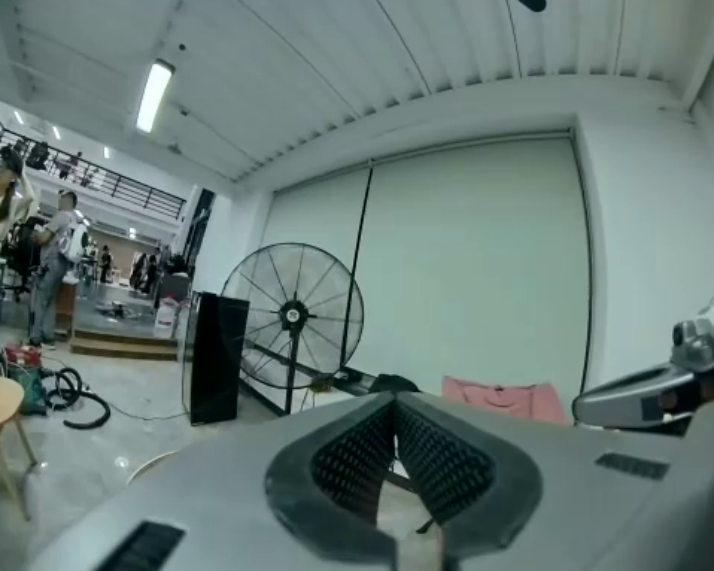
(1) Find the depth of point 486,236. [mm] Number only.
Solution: 1412
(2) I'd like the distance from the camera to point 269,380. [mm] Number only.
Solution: 1247
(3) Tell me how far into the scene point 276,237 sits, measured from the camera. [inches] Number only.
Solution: 122.9
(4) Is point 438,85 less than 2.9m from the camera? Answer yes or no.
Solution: Yes.
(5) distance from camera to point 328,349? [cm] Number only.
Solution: 131.1
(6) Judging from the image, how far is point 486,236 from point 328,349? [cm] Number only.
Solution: 132.1
